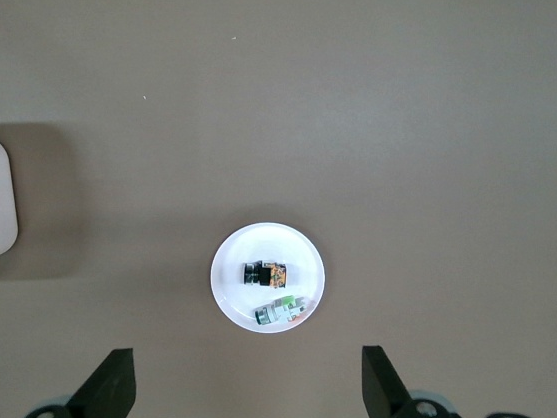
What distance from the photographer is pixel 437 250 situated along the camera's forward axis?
0.637 m

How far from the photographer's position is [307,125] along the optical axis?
61.4cm

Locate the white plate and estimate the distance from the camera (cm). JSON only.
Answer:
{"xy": [232, 290], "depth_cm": 64.0}

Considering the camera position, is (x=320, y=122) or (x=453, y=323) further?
(x=453, y=323)

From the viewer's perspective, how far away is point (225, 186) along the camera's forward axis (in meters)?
0.626

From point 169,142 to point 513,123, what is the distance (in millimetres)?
545

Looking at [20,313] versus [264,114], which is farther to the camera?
[20,313]

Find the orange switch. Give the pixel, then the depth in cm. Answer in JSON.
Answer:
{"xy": [265, 272], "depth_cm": 62.1}

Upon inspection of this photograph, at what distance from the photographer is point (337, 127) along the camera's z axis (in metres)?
0.613

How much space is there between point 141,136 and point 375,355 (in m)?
0.568

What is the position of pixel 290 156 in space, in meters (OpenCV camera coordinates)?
(0.019, -0.084, 0.620)

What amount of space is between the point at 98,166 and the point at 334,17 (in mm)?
440

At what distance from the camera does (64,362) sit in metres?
0.664

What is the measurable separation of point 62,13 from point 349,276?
61.7cm

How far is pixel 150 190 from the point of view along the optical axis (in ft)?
2.060

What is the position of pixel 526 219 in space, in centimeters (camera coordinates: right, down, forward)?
(40.3, 1.7, 63.0)

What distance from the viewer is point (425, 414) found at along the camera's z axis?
10.1 centimetres

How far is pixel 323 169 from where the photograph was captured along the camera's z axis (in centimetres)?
62.2
